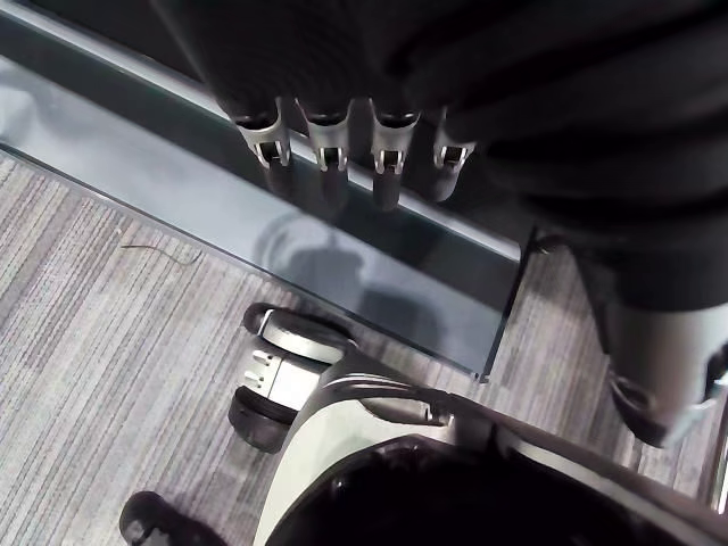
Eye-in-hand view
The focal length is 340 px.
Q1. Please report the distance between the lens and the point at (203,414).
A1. 0.55 m

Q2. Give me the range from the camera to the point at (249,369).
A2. 0.56 m

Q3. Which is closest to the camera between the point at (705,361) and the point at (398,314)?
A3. The point at (705,361)

